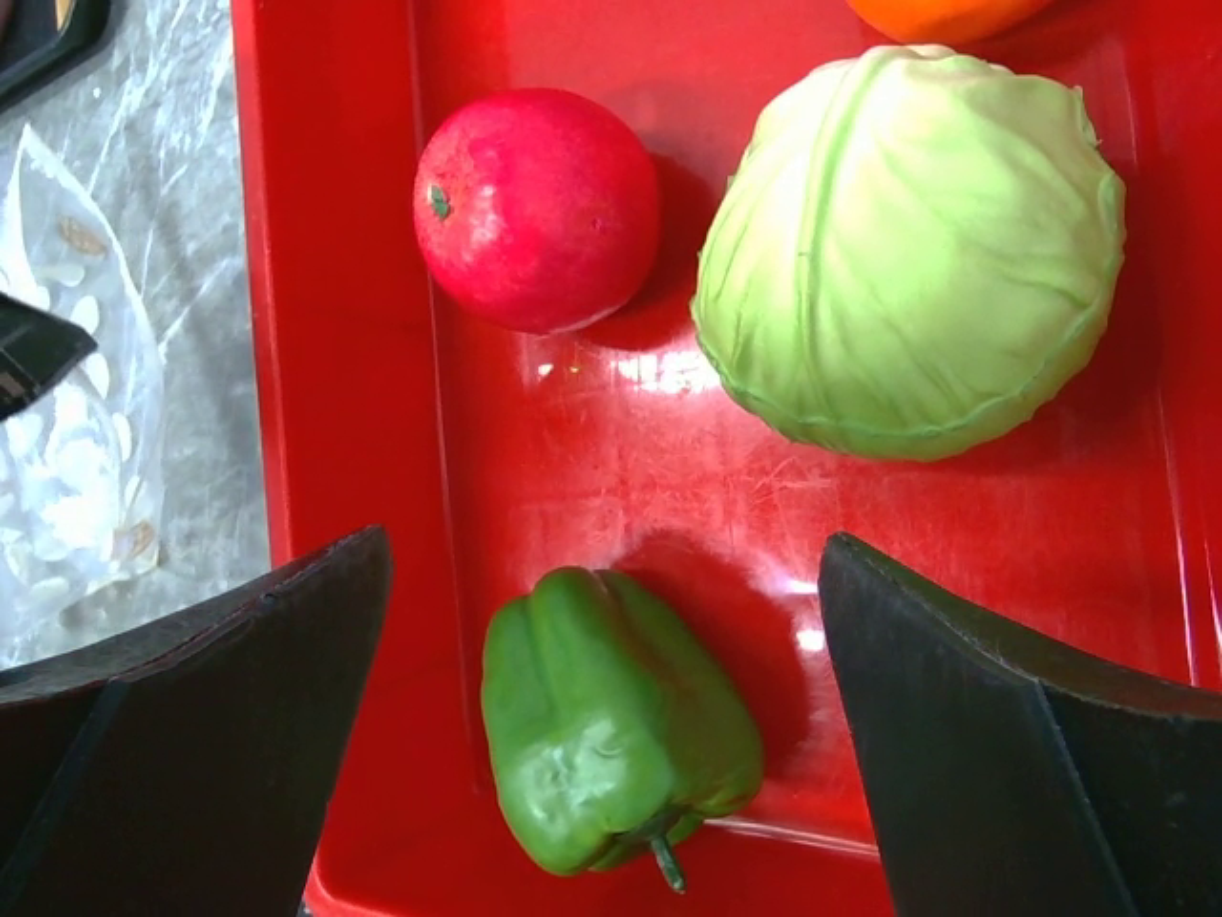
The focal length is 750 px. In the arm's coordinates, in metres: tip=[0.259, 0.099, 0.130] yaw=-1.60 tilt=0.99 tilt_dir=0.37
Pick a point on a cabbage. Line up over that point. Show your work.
Cabbage: pixel (913, 253)
Going straight down, the gripper lands at: (789, 511)
Gap right in the image ≈ 0.053 m
Gap up in the image ≈ 0.060 m
Image right, in the arm's axes = (cos(yaw), sin(yaw)) = (cos(-1.60), sin(-1.60)) = (-0.029, -1.000)
Image up, in the arm's axes = (-sin(yaw), cos(yaw)) = (1.000, -0.029)
Move = gap right * image right + gap up * image up = 0.053 * (-0.029, -1.000) + 0.060 * (1.000, -0.029) = (0.058, -0.055) m
New position = tip + move = (0.259, 0.099) + (0.058, -0.055) = (0.317, 0.044) m
Length of the move = sqrt(0.058^2 + (-0.055)^2) = 0.080 m
Lined up already (within 0.02 m)? 0.080 >= 0.02, so no
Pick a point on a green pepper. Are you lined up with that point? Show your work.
Green pepper: pixel (625, 744)
Going straight down, the gripper lands at: (789, 511)
Gap right in the image ≈ -0.023 m
Gap up in the image ≈ -0.060 m
Image right, in the arm's axes = (cos(yaw), sin(yaw)) = (cos(-1.60), sin(-1.60)) = (-0.029, -1.000)
Image up, in the arm's axes = (-sin(yaw), cos(yaw)) = (1.000, -0.029)
Move = gap right * image right + gap up * image up = -0.023 * (-0.029, -1.000) + (-0.060) * (1.000, -0.029) = (-0.059, 0.025) m
New position = tip + move = (0.259, 0.099) + (-0.059, 0.025) = (0.200, 0.124) m
Length of the move = sqrt((-0.059)^2 + 0.025^2) = 0.064 m
Lined up (within 0.02 m)? 0.064 >= 0.02, so no
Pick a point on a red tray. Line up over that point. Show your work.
Red tray: pixel (510, 457)
Going straight down, the gripper lands at: (789, 511)
Gap right in the image ≈ -0.115 m
Gap up in the image ≈ 0.018 m
Image right, in the arm's axes = (cos(yaw), sin(yaw)) = (cos(-1.60), sin(-1.60)) = (-0.029, -1.000)
Image up, in the arm's axes = (-sin(yaw), cos(yaw)) = (1.000, -0.029)
Move = gap right * image right + gap up * image up = -0.115 * (-0.029, -1.000) + 0.018 * (1.000, -0.029) = (0.021, 0.114) m
New position = tip + move = (0.259, 0.099) + (0.021, 0.114) = (0.280, 0.213) m
Length of the move = sqrt(0.021^2 + 0.114^2) = 0.116 m
Lined up already (within 0.02 m)? 0.116 >= 0.02, so no
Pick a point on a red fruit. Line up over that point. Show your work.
Red fruit: pixel (537, 186)
Going straight down, the gripper lands at: (789, 511)
Gap right in the image ≈ -0.051 m
Gap up in the image ≈ 0.096 m
Image right, in the arm's axes = (cos(yaw), sin(yaw)) = (cos(-1.60), sin(-1.60)) = (-0.029, -1.000)
Image up, in the arm's axes = (-sin(yaw), cos(yaw)) = (1.000, -0.029)
Move = gap right * image right + gap up * image up = -0.051 * (-0.029, -1.000) + 0.096 * (1.000, -0.029) = (0.097, 0.048) m
New position = tip + move = (0.259, 0.099) + (0.097, 0.048) = (0.356, 0.147) m
Length of the move = sqrt(0.097^2 + 0.048^2) = 0.108 m
Lined up already (within 0.02 m)? 0.108 >= 0.02, so no
